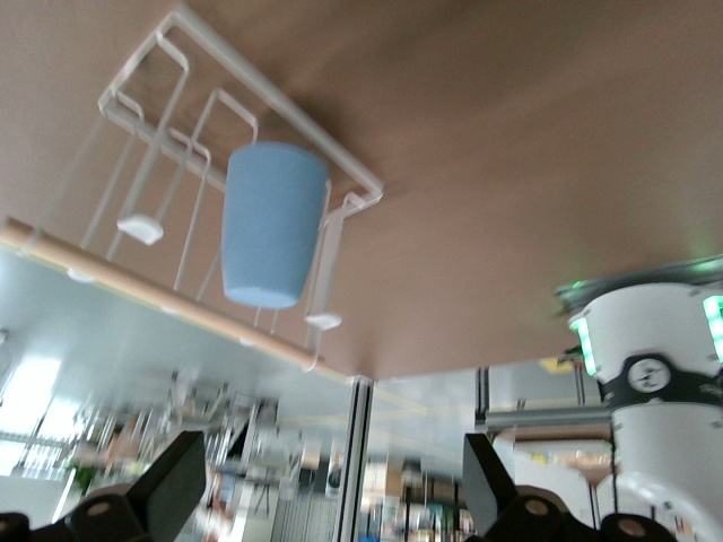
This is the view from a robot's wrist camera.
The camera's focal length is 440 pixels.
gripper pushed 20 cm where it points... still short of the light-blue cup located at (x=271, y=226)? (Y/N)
N.
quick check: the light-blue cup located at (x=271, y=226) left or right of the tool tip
Left.
